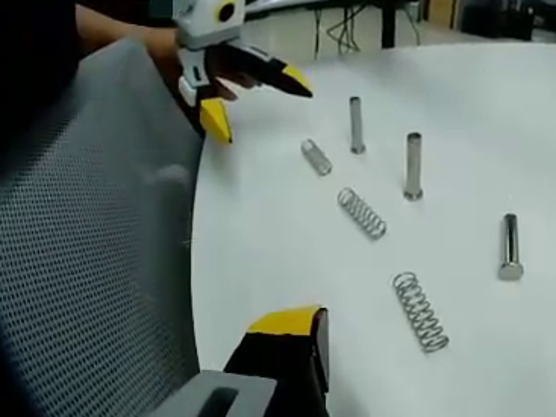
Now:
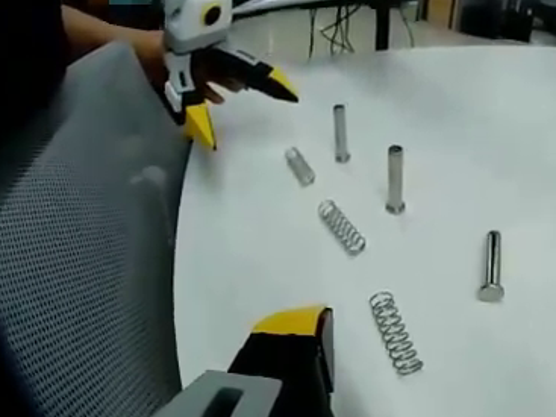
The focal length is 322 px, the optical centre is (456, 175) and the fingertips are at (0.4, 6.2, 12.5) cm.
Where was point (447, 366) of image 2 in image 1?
[469, 345]
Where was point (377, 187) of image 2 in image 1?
[394, 175]
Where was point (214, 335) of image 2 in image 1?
[231, 324]
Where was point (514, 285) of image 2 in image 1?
[531, 265]
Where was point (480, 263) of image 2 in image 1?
[499, 244]
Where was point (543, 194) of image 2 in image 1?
[553, 181]
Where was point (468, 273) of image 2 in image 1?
[488, 253]
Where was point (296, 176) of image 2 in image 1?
[312, 167]
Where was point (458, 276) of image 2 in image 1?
[478, 256]
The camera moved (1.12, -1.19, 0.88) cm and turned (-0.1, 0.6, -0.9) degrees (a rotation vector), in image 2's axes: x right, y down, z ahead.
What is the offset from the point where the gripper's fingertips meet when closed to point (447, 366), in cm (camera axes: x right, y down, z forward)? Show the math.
In image 1: (469, 345)
Lens distortion: too large to triangulate
Depth by eye ~ 16.3 cm
Right of the camera ~ -0.5 cm
Down from the camera ~ 11.1 cm
Offset = (right, down, depth) - fingertips = (-0.5, 11.1, 16.3) - (0.4, 6.2, 12.5) = (-0.9, 4.9, 3.8) cm
Would closing now pinch that exact spot? no
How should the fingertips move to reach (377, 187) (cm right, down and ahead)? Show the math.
In image 1: (394, 175)
Lens distortion: small
With the camera's turn undone = (394, 175) rotated by (0.1, -0.6, 0.9) degrees = (391, 173)
Shift in x = 391 - 377 = 14 px
Pixels from centre = 391 - 456 = -65 px
Depth = (focal length * move right - pixels from centre * move ahead) / shift = (322 * 1.12 - (-65) * 0.88) / 14 = (360.64 - (-57.2)) / 14 = 417.84 / 14 = 29.8 cm
Right of the camera = (x - centre x) * depth / focal length = (377 - 456) * 29.8 / 322 = -7.3 cm
Down from the camera = (y - centre y) * depth / focal length = (187 - 175) * 29.8 / 322 = 1.1 cm
Offset = (right, down, depth) - fingertips = (-7.3, 1.1, 29.8) - (0.4, 6.2, 12.5) = (-7.7, -5.1, 17.3) cm
Would closing now pinch that exact spot? no
